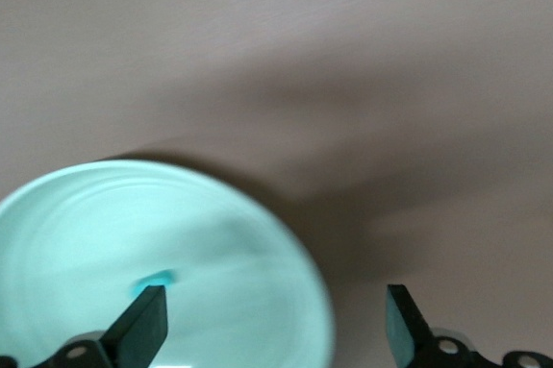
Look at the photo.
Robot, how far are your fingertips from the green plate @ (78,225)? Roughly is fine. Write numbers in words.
Five inches.
